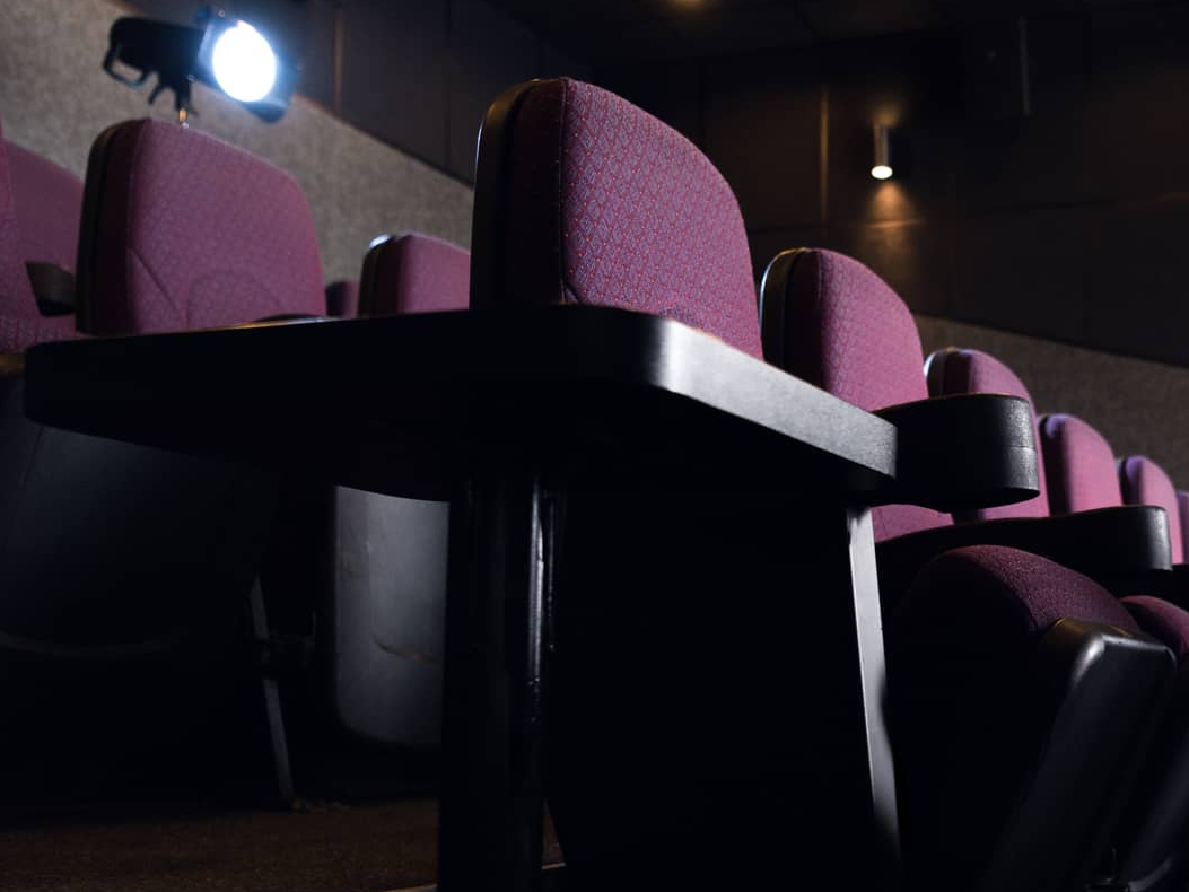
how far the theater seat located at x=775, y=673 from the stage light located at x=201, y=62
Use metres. ~3.189 m
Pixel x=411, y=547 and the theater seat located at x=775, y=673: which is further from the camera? Pixel x=411, y=547 is the more distant one.
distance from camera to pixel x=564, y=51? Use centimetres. About 711.4 cm.
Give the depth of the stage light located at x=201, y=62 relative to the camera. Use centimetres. Roughly 498.1 cm.
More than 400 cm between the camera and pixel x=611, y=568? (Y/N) N
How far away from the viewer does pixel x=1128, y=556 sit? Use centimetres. Maybe 251.0 cm.
